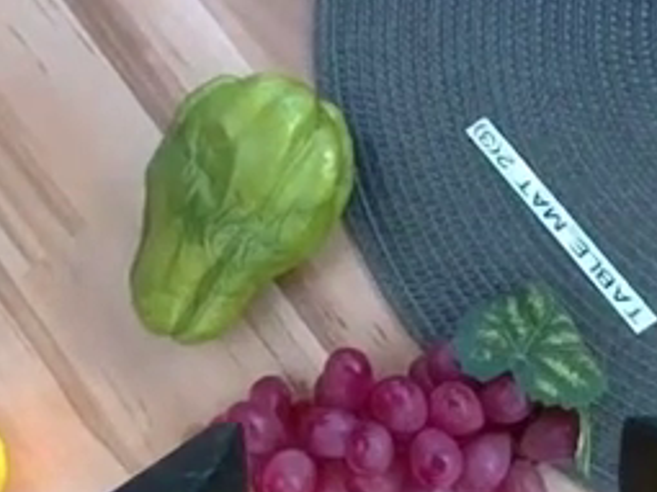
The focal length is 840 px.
Planning a pinch grasp: is the green pepper narrower than the 3 centimetres finger gap? Return JSON.
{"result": false}
What is the real-world size of the green pepper at its longest? I need it in centimetres. A rough figure will do. Return JSON.
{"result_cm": 10}
